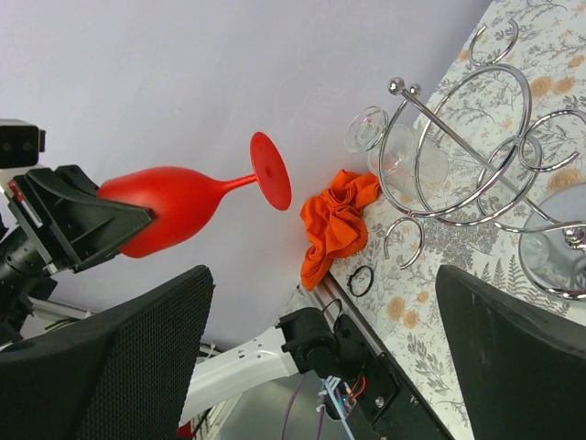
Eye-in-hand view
the spot at pixel (198, 109) distance from the spot at pixel (265, 327) (millimetres):
508
the spot at pixel (265, 412) distance from viewpoint (millimetres):
810
the spot at pixel (198, 109) camera depth (millimetres):
733
the spot at pixel (466, 37) z-depth (millimetres):
811
depth reading for the spot at pixel (315, 83) (millimetres):
768
camera-to-spot at pixel (218, 82) distance (millimetres):
724
the spot at pixel (32, 31) camera distance (millimetres):
637
